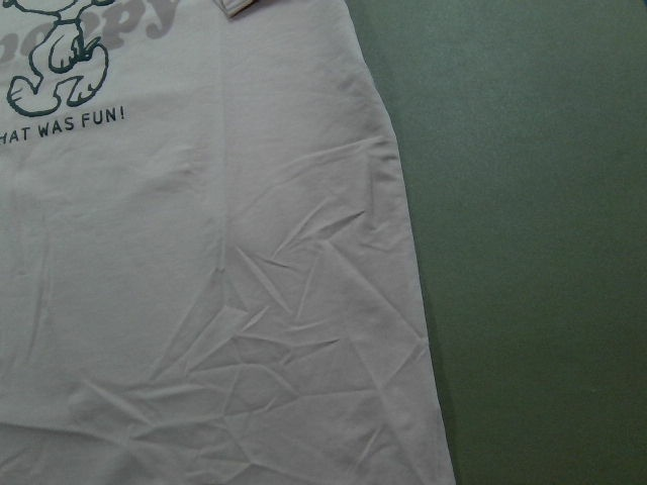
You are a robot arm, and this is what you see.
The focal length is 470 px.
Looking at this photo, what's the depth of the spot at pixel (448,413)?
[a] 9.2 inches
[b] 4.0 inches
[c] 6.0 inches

[a] 9.2 inches

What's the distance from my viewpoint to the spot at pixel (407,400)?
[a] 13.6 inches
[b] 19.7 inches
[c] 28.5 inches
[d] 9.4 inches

[d] 9.4 inches

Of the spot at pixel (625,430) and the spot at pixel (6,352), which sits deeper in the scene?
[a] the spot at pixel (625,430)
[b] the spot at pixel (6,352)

[b] the spot at pixel (6,352)

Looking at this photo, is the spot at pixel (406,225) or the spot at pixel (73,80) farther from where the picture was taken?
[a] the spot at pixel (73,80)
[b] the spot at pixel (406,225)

[a] the spot at pixel (73,80)

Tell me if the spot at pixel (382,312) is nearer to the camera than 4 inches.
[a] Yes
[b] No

[b] No

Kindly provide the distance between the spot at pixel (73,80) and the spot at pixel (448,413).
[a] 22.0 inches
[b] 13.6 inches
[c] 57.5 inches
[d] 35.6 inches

[b] 13.6 inches

